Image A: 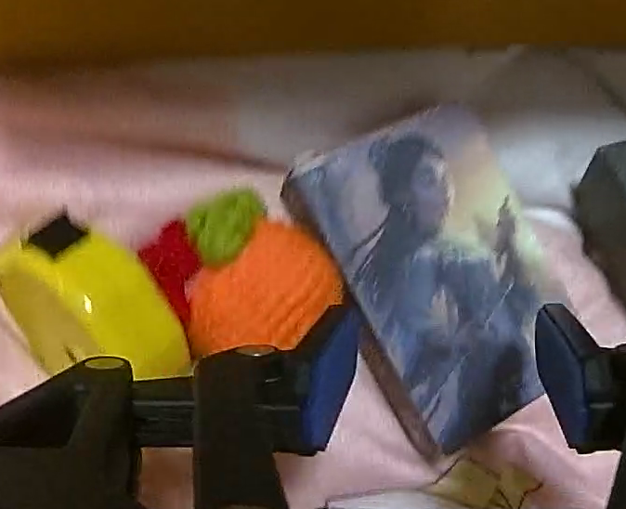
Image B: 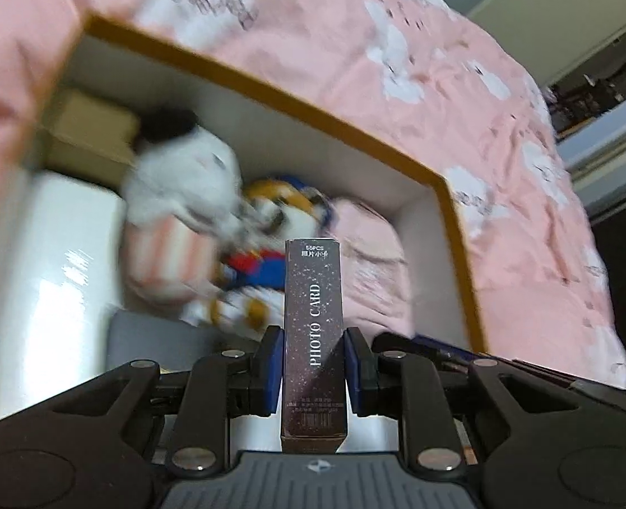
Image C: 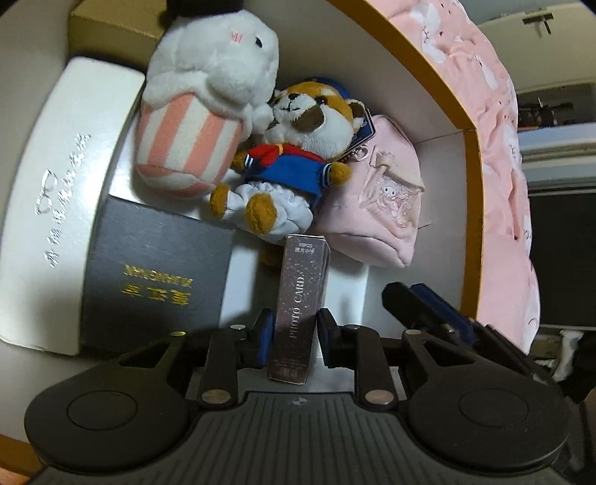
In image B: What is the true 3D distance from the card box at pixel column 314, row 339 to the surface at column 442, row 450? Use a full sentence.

The card box at pixel column 314, row 339 and the surface at column 442, row 450 sit about 7.7 cm from each other.

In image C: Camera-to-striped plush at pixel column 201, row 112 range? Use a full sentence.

From where the picture was taken, the striped plush at pixel column 201, row 112 is about 11.4 cm away.

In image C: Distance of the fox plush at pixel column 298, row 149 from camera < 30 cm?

yes

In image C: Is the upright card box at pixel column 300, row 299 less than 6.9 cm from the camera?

no

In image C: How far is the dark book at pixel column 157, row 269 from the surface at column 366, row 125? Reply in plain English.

Straight-line distance, the dark book at pixel column 157, row 269 to the surface at column 366, row 125: 16.3 cm.

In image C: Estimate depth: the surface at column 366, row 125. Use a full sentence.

Along the camera's viewing axis, the surface at column 366, row 125 is 18.0 cm out.

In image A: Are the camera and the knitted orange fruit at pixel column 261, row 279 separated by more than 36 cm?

no

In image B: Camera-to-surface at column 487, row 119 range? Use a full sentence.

The camera depth at the surface at column 487, row 119 is 76.8 cm.

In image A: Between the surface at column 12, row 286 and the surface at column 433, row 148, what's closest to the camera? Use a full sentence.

Comparing the surface at column 12, row 286 and the surface at column 433, row 148, the smaller distance from the camera belongs to the surface at column 12, row 286.

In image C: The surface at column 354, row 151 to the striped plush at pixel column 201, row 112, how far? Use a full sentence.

Going straight from the surface at column 354, row 151 to the striped plush at pixel column 201, row 112 covers 10.7 cm.

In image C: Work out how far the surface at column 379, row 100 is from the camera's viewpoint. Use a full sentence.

The camera's distance to the surface at column 379, row 100 comes out to 19.2 cm.

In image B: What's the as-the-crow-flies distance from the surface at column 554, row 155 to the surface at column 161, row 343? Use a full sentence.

In the real scene, the surface at column 554, row 155 and the surface at column 161, row 343 are separated by 119.1 cm, point to point.

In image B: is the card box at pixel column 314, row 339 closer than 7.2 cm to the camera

no

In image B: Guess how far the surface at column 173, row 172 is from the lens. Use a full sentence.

Judging by eye, the surface at column 173, row 172 is 22.8 cm from the camera.

